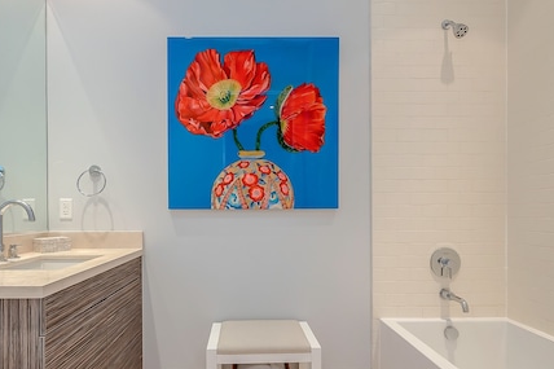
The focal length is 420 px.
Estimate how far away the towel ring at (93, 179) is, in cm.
235.7
